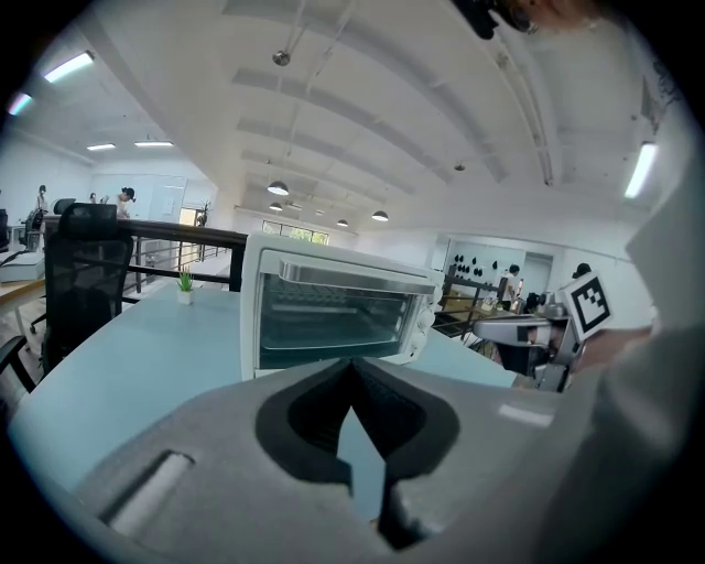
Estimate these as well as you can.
Ranking the spot at (329,160) and the spot at (391,313) by depth, the farther comes out as the spot at (329,160).
The 3D distance between the spot at (391,313) and the spot at (335,167) comes to 5.04 meters.
The spot at (217,314) sits 0.44 meters from the camera.
A straight line from the spot at (217,314) to the spot at (339,205) would be 6.23 meters long.
Measured point to point, the spot at (490,225) and the spot at (396,264) are 4.74 meters apart.
Measured from the camera, the spot at (339,205) is 5.97 meters away.
